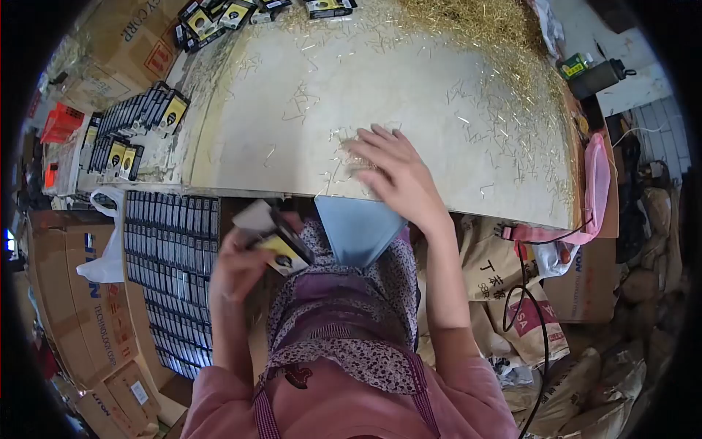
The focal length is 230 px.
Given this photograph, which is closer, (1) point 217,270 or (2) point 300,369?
(2) point 300,369

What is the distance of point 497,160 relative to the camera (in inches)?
12.92

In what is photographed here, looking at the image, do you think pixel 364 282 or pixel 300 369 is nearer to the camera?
pixel 300 369

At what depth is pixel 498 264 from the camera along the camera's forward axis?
551mm

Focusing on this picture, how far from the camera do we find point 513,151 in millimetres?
330

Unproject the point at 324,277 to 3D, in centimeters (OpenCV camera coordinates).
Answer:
(-6.3, 11.6, 47.7)

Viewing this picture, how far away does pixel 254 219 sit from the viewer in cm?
23.2

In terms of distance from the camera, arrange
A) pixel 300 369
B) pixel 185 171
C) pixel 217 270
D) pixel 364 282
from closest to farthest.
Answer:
pixel 300 369, pixel 217 270, pixel 185 171, pixel 364 282

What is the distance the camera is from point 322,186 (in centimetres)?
31.2

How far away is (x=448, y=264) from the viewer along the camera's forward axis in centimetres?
28.7

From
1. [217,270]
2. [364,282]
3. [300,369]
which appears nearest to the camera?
[300,369]

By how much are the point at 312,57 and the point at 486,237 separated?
618mm

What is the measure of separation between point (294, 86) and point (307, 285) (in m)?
0.380

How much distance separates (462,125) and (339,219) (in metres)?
0.263

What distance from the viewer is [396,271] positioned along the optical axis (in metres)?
0.513

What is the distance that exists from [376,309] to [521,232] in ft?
1.384

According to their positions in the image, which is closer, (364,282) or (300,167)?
(300,167)

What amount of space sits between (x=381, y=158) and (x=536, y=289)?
1002mm

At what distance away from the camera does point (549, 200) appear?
0.334m

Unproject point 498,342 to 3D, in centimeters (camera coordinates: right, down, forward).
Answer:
(59.0, 48.3, 68.1)

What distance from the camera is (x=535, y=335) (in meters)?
0.545

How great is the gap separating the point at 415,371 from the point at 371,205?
0.773 ft

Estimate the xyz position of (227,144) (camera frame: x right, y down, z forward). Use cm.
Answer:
(-20.0, -12.5, 30.1)
